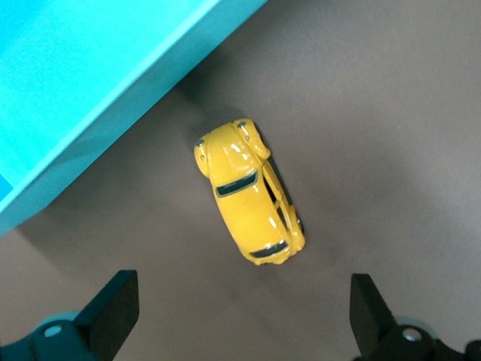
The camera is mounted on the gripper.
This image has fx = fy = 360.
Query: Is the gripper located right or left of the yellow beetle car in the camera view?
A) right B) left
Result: A)
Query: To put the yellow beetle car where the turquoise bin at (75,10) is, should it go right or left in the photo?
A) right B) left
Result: B)
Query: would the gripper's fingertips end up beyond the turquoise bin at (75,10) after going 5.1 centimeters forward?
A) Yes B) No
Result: B)
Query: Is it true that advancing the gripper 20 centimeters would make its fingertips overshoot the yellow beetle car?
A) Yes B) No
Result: A)
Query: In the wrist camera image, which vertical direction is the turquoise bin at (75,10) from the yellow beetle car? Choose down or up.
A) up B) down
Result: A)
